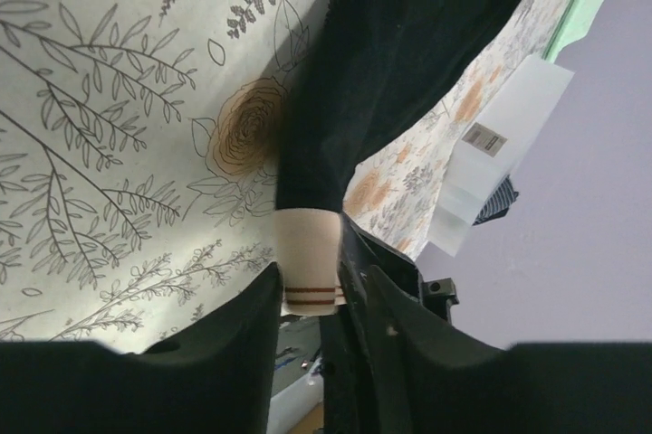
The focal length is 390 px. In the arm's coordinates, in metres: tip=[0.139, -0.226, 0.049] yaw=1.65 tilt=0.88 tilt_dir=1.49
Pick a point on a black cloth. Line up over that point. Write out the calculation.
Black cloth: at (394, 53)
Where the gripper would land: (324, 270)
Gap right in the image ≈ 0.075 m
Gap up in the image ≈ 0.043 m
Image right, in the arm's axes = (cos(yaw), sin(yaw)) = (cos(1.65), sin(1.65)) = (-0.079, 0.997)
Image up, in the arm's axes = (-sin(yaw), cos(yaw)) = (-0.997, -0.079)
Move = gap right × image right + gap up × image up = 0.075 × (-0.079, 0.997) + 0.043 × (-0.997, -0.079) = (-0.049, 0.071) m
New position = tip + move = (0.139, -0.226) + (-0.049, 0.071) = (0.090, -0.155) m
Distance to move = √((-0.049)² + 0.071²) = 0.086 m
Lined up already (within 0.02 m)? 0.086 ≥ 0.02, so no
